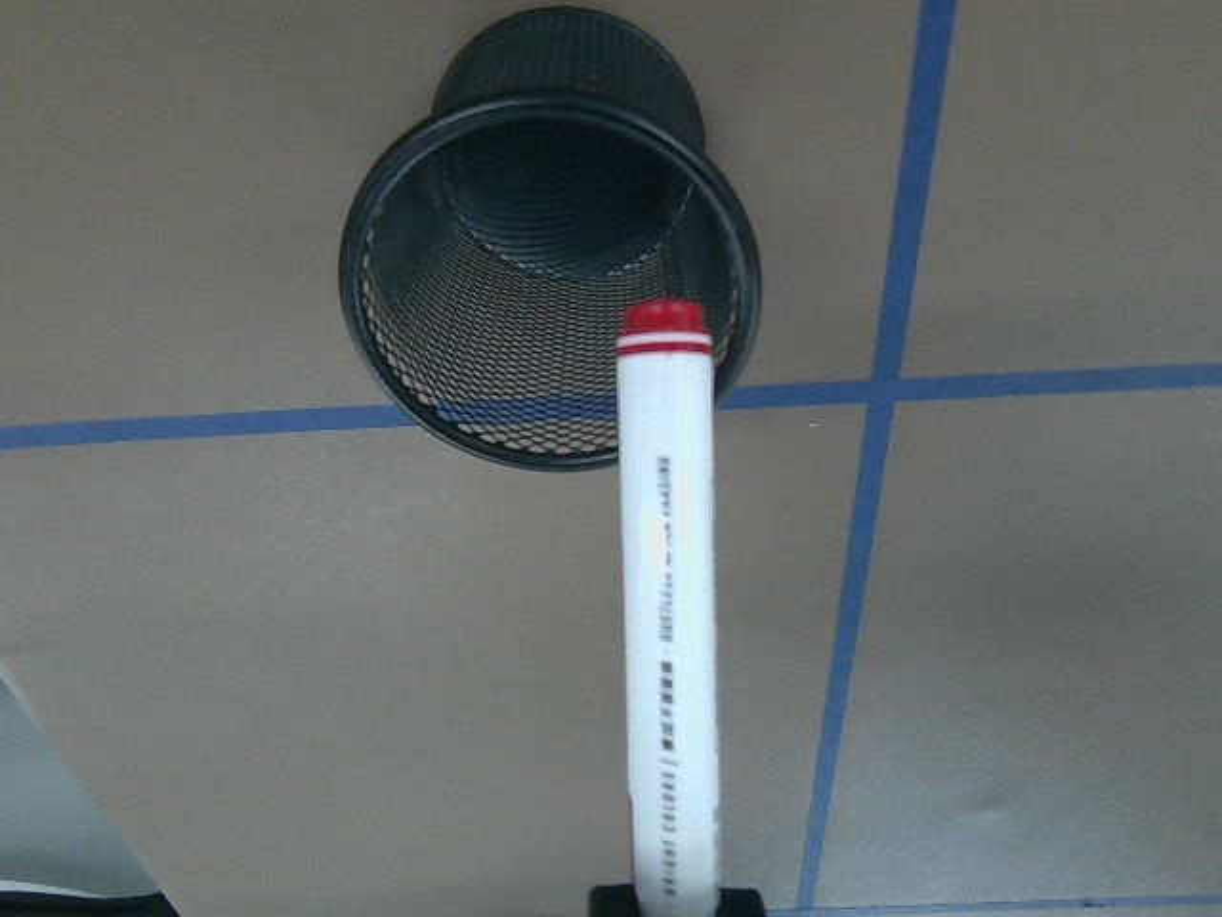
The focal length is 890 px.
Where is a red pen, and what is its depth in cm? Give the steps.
Position in the image: (669, 612)
Opposite edges: (625, 610), (715, 608)
Apparent size = √((715 − 625)² + (610 − 608)²) = 90 px
Real size ≈ 1.3 cm
Distance from the camera = focal length × real size ÷ apparent size = 890 × 1.3 ÷ 90 = 12.9 cm
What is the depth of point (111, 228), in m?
0.288
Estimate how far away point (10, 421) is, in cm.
33.6
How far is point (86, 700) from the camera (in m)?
0.437
